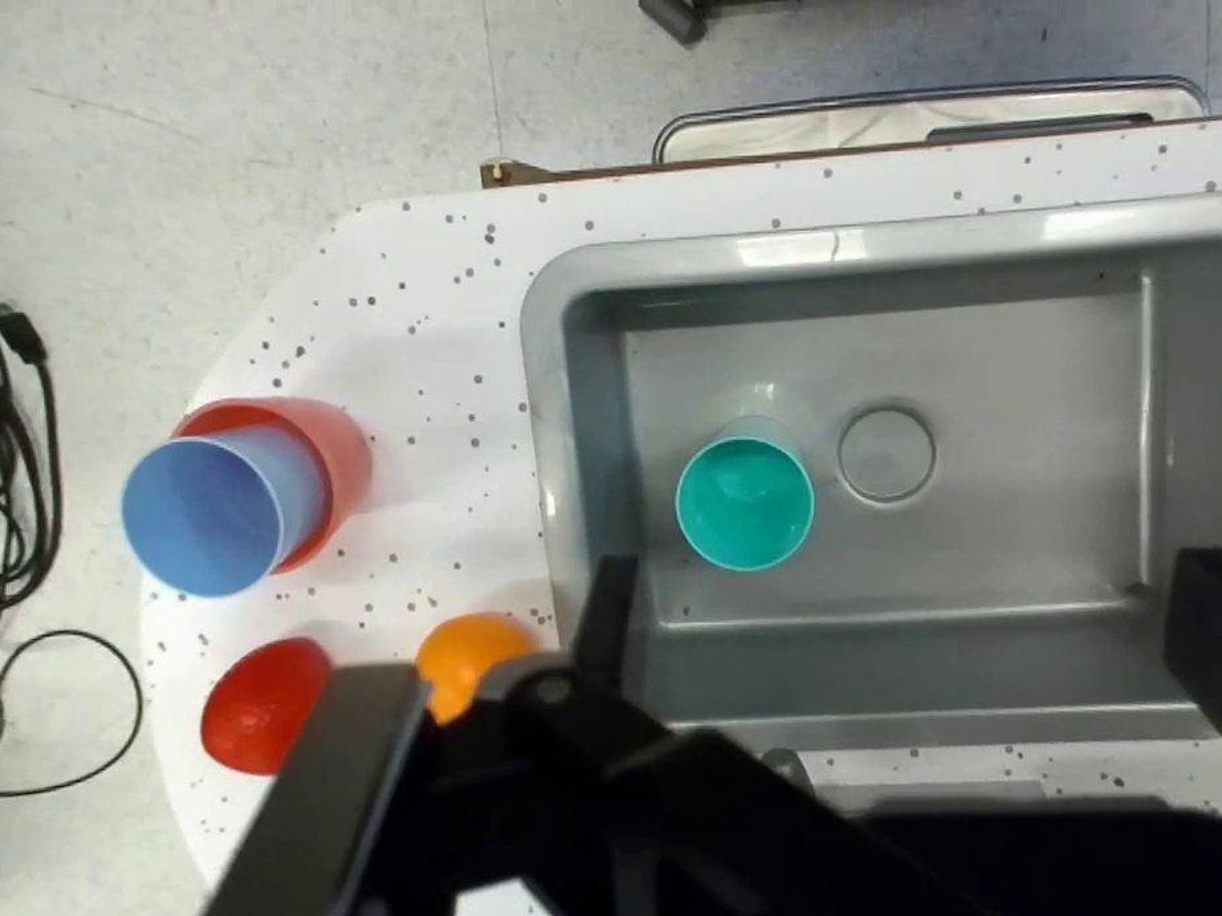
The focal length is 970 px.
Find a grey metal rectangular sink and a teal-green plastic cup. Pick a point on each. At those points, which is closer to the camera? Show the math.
Grey metal rectangular sink: pixel (1038, 424), depth ≈ 38.9 cm
Teal-green plastic cup: pixel (745, 508), depth ≈ 34.7 cm
Depths: 34.7 < 38.9
Answer: teal-green plastic cup
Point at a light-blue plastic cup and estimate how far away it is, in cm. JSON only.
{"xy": [210, 516], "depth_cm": 29.4}
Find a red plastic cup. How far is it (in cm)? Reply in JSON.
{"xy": [345, 456], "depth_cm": 32.2}
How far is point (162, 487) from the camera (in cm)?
28.6
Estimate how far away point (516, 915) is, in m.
0.38
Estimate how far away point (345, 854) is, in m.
0.08
